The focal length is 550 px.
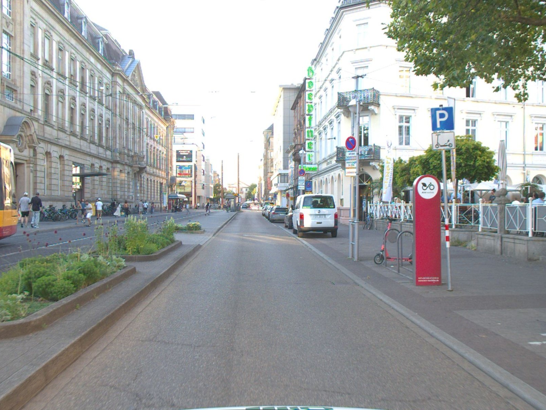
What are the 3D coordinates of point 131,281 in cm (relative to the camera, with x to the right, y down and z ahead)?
(-247, 127, 957)

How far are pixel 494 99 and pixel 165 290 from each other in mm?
39953

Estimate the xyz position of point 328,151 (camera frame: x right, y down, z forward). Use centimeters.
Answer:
(505, -463, 5035)

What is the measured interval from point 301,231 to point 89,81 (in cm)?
4081

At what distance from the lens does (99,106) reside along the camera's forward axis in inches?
2446

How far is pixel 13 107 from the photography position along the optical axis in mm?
37512

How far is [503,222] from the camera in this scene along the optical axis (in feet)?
52.9

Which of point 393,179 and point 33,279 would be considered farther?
point 393,179

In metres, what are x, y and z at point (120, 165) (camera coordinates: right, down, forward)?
(-19.42, -4.78, 69.93)

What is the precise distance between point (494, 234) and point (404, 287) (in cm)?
778

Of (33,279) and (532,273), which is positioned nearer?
(33,279)

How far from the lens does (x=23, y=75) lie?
130ft

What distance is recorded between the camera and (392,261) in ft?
48.0

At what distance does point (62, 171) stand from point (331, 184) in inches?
967

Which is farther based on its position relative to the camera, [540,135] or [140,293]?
[540,135]

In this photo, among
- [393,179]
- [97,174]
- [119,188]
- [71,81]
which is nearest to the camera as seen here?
[393,179]

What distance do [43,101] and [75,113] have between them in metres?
8.73

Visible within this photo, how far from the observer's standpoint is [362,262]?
14560mm

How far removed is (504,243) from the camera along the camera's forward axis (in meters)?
16.0

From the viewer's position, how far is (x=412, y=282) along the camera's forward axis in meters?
10.9

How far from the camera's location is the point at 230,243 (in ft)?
69.4

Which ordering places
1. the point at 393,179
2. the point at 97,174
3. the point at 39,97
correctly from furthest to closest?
the point at 97,174
the point at 39,97
the point at 393,179

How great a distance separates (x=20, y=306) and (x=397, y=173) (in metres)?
27.7
